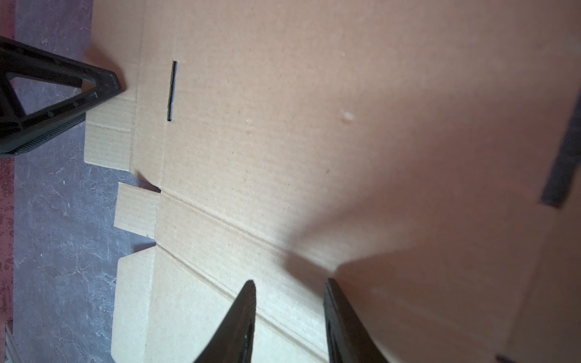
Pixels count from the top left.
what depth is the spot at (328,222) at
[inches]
About 3.9 inches
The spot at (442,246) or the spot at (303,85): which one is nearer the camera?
The spot at (442,246)
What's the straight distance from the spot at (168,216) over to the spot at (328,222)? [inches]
About 5.0 inches
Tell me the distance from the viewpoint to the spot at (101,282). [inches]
About 8.5 inches
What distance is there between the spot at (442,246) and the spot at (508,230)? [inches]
About 0.8 inches
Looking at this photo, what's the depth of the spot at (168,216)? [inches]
About 6.2 inches
